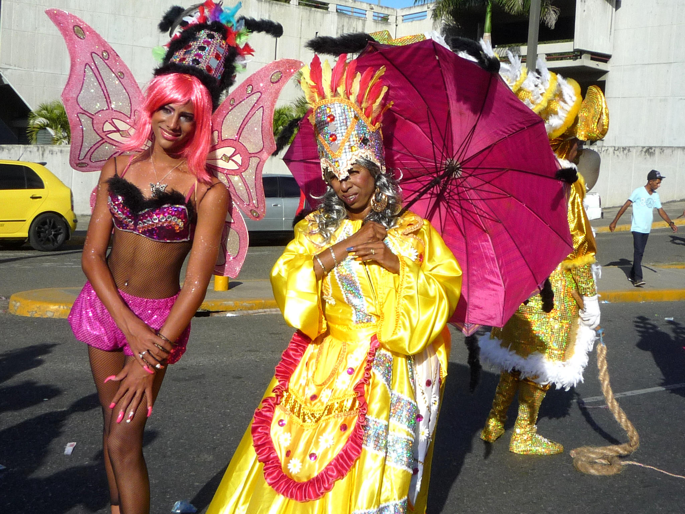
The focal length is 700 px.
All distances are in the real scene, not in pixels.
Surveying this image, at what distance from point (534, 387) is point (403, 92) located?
7.73 feet

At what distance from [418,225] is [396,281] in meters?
0.28

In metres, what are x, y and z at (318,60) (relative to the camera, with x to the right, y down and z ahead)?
(-0.10, -0.79, 2.83)

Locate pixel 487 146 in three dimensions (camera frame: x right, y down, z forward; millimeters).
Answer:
(683, -521, 3307)

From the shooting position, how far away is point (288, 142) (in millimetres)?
3281

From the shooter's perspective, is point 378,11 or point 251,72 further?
point 378,11

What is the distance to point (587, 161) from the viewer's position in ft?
15.4

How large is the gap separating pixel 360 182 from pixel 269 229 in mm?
13203

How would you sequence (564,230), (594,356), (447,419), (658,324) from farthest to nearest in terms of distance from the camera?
(658,324)
(594,356)
(447,419)
(564,230)

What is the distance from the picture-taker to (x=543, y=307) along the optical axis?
4.47 metres

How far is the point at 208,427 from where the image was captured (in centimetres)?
482

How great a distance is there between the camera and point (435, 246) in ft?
9.83

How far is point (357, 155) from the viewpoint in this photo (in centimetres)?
284

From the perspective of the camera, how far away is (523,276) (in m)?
3.38

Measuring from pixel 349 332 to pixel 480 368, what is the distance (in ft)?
4.35

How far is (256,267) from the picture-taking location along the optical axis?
12156 millimetres

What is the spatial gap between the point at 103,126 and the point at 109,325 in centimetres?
89

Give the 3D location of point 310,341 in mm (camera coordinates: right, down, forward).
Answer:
(-137, 360, 3012)

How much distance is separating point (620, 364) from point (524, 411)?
8.90ft

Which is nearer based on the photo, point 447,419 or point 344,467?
point 344,467

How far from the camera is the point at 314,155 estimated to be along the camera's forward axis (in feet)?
11.0

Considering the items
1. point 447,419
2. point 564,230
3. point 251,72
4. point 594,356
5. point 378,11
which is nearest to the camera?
point 564,230
